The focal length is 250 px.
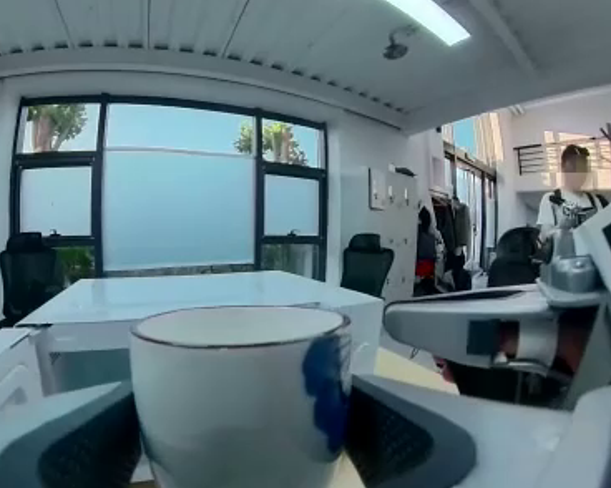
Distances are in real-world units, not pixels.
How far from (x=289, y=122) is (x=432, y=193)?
237.8cm

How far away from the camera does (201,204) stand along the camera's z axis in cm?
233.2

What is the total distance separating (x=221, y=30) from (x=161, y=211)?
68.41 inches

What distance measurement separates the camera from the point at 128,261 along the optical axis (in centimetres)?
194.1

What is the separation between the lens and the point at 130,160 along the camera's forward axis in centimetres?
193.6

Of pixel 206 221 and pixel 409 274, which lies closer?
pixel 206 221

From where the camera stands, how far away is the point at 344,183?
2.885m

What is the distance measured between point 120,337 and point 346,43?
9.008ft

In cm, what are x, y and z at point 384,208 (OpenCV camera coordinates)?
(83.9, -37.7, 273.6)

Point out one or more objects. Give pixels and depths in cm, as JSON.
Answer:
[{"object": "cup", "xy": [243, 422], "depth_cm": 6.3}]

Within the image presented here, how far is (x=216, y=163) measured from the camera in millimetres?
2408

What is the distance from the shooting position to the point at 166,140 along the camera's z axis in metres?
2.124

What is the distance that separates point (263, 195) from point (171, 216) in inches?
39.28

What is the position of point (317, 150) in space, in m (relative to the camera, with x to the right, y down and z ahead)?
(0.181, -1.146, 3.075)

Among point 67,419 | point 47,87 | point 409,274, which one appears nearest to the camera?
point 67,419

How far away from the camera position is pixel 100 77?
62.25 inches

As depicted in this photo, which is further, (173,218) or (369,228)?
(369,228)

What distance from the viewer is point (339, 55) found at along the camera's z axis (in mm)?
2223
